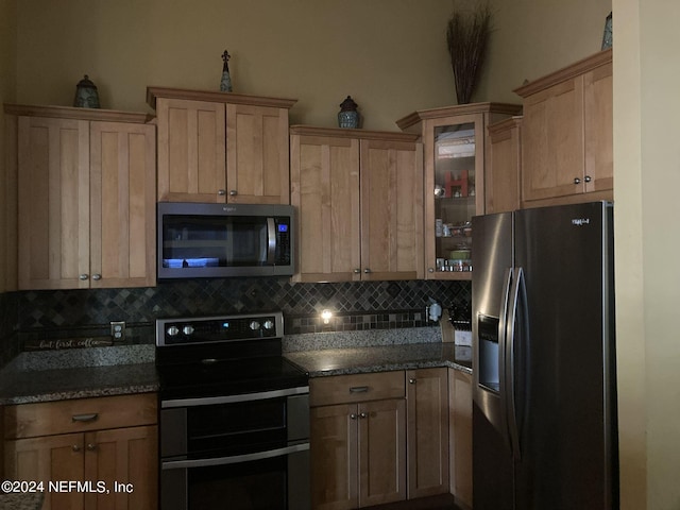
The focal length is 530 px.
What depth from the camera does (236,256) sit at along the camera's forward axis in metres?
3.05

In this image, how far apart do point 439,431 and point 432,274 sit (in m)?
0.97

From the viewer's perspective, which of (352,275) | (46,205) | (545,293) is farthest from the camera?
(352,275)

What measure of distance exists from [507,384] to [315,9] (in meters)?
2.75

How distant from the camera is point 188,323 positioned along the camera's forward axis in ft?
10.2

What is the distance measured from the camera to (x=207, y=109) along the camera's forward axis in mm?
3020

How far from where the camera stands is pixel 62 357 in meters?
2.99

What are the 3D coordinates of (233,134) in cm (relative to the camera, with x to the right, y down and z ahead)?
(-62, -70, 307)

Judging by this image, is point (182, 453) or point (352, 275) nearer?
point (182, 453)

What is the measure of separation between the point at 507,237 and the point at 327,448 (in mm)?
1513

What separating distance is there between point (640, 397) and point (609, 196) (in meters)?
0.98

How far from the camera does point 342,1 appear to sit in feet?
12.2

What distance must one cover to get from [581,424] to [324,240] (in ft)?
5.82

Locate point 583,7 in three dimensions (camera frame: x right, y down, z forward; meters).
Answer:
(1.38, -1.40, 3.01)

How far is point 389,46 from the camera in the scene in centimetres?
385

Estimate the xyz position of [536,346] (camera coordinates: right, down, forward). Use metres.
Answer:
(0.83, 0.39, 2.26)

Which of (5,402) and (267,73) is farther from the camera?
(267,73)

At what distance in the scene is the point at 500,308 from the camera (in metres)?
2.41

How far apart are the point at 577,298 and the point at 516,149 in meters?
1.22

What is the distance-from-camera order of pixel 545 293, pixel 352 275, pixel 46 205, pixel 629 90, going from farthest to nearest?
pixel 352 275 → pixel 46 205 → pixel 545 293 → pixel 629 90

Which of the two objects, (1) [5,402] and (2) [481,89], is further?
(2) [481,89]

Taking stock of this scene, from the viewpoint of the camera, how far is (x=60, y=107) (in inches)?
109

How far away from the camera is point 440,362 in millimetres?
3158
